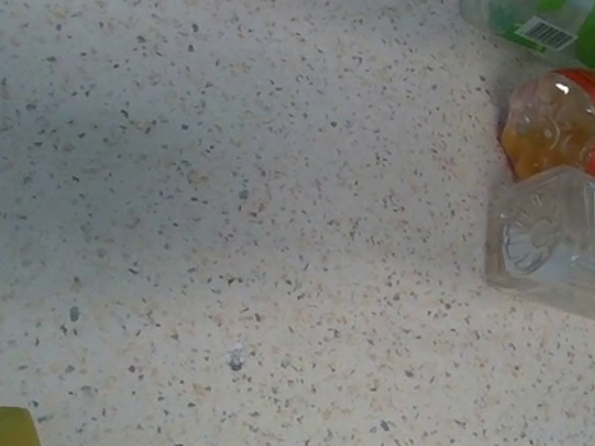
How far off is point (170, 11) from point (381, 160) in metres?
0.122

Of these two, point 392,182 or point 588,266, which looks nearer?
point 588,266

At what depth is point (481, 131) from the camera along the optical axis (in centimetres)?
32.9

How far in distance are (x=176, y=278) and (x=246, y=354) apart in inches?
1.64

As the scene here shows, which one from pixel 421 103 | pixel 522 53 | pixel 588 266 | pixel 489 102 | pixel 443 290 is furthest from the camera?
pixel 522 53

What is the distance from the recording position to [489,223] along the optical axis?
0.310 meters

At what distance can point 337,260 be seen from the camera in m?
0.269

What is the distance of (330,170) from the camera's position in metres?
0.282

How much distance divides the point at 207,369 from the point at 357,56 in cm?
17.7

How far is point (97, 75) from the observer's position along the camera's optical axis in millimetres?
252

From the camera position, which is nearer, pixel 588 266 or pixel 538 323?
pixel 588 266

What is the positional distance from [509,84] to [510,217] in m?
0.098

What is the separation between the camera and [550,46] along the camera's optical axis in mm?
348

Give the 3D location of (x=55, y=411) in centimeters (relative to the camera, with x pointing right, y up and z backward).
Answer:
(-8.4, -6.6, -20.9)

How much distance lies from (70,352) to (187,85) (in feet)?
0.407

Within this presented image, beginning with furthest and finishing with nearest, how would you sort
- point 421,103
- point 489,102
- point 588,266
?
1. point 489,102
2. point 421,103
3. point 588,266

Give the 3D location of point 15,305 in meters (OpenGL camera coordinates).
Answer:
(-0.100, -0.030, -0.214)

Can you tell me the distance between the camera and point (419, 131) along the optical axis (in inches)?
12.24

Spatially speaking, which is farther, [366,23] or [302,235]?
[366,23]

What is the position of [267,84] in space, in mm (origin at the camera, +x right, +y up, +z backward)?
(-14, 66, -283)

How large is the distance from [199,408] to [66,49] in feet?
0.516

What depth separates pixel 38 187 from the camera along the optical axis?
229 mm

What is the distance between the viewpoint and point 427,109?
1.042 feet
